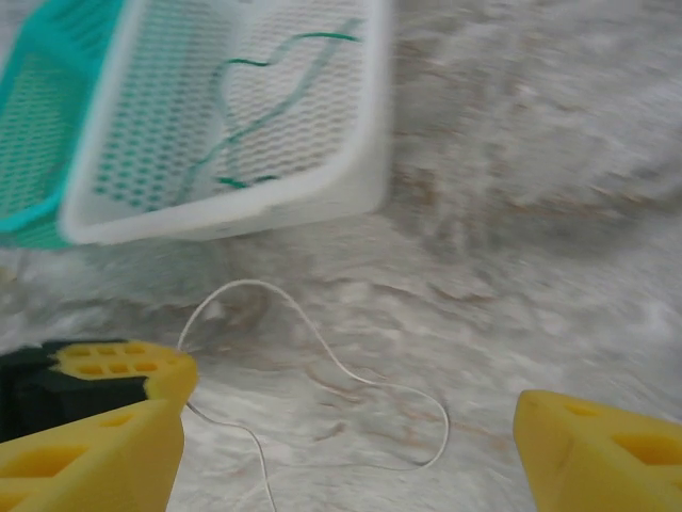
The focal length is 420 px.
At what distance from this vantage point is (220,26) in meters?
0.45

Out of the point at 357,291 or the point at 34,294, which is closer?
the point at 357,291

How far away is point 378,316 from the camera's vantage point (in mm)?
274

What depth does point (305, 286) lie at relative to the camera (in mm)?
311

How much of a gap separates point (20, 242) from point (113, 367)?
355 mm

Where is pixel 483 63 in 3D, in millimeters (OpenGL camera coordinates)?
(102, 140, -299)

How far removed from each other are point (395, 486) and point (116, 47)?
16.28 inches

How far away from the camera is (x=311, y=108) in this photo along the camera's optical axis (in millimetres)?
362

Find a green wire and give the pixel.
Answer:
(319, 36)

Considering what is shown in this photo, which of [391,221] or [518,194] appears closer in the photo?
[518,194]

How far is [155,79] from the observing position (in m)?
0.38

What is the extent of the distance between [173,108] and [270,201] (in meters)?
0.25

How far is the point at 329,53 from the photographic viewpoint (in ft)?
1.23

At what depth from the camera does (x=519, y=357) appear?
22.4 cm

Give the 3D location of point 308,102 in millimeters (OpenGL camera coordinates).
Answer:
(-30, 135, -367)

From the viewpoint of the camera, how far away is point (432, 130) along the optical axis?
30.1 cm

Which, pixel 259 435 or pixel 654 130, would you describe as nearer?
pixel 654 130

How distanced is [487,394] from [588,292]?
0.249 feet
